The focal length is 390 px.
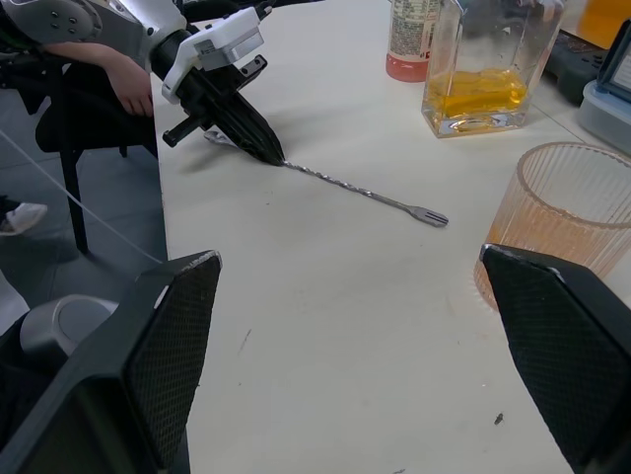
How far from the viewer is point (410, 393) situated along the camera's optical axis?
0.219m

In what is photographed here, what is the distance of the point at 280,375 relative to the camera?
0.227 m

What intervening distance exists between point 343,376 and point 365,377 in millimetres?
13

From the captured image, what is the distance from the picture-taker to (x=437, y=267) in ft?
0.907

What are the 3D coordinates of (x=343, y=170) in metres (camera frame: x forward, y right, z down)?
(0.348, 0.025, -0.056)

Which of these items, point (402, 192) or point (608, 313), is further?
point (402, 192)

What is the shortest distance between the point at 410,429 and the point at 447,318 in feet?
0.245

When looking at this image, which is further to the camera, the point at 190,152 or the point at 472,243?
the point at 190,152

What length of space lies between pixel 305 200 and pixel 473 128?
7.34 inches

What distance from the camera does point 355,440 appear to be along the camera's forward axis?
203 millimetres

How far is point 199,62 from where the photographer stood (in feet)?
0.993

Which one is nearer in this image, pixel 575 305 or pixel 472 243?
pixel 575 305

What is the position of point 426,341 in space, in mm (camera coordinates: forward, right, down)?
(240, 69, 67)

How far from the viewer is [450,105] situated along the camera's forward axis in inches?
14.11

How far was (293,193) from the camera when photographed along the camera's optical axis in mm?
329

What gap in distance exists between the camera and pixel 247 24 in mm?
281

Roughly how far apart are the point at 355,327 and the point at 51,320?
322 mm

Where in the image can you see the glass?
(578, 211)
